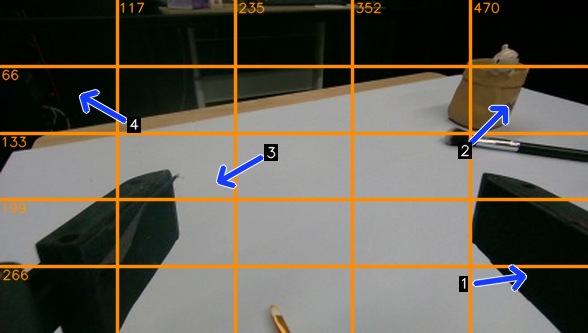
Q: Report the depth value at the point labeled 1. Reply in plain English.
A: The point labeled 1 has a depth from the camera of 74 mm.
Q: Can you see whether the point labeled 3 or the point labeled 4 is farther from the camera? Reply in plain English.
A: Seen from the camera, of the point labeled 3 and the point labeled 4 the further one is the point labeled 4.
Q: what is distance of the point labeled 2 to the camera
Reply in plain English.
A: Measured from the camera, the point labeled 2 is 384 mm away.
